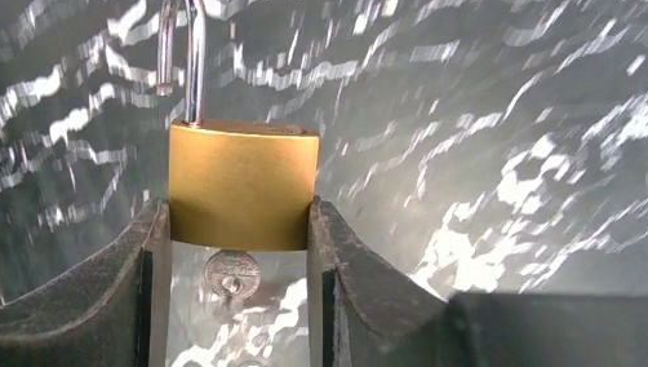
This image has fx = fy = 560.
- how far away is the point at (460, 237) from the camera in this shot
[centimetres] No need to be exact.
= 34
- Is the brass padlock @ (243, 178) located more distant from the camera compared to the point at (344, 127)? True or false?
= False
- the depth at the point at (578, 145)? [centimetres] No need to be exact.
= 34
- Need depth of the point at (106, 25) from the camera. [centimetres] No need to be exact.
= 36
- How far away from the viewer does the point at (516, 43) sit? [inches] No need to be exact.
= 14
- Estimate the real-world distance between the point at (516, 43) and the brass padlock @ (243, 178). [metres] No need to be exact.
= 0.27
